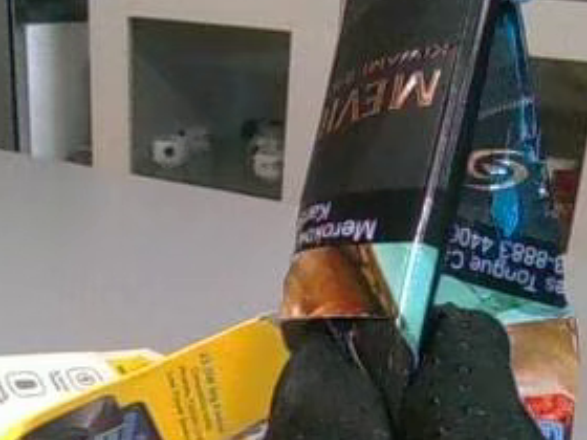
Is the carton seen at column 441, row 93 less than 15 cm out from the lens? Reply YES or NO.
YES
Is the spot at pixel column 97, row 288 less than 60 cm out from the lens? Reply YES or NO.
YES
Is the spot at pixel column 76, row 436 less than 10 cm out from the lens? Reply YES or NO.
NO
